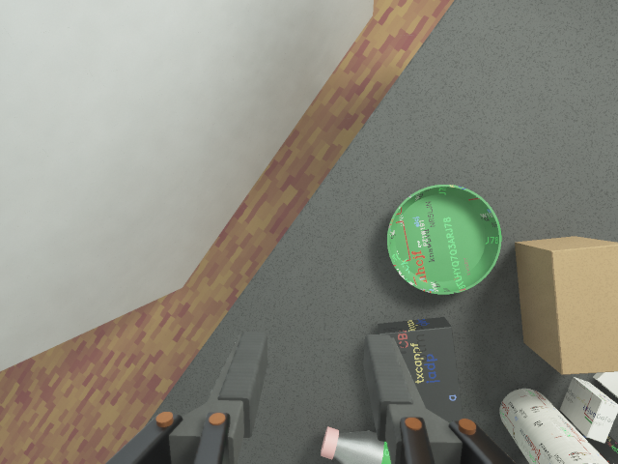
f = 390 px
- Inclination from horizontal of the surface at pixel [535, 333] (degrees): 90
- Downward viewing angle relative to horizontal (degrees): 82
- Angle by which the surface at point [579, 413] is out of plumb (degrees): 0
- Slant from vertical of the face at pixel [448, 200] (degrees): 89
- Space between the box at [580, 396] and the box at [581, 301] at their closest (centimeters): 4.1
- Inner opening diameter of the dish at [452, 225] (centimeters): 11.0
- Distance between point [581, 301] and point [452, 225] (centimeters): 13.4
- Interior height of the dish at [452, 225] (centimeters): 1.8
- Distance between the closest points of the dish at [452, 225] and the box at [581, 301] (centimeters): 2.1
